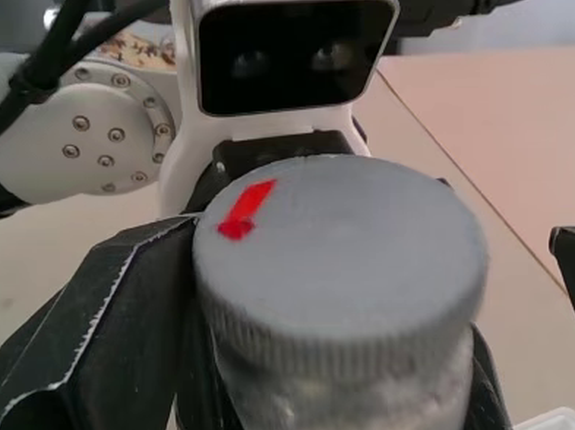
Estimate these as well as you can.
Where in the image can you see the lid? [338, 256]
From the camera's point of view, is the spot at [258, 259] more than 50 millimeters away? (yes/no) yes
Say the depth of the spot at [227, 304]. 80 millimeters
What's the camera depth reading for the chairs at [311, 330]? not found
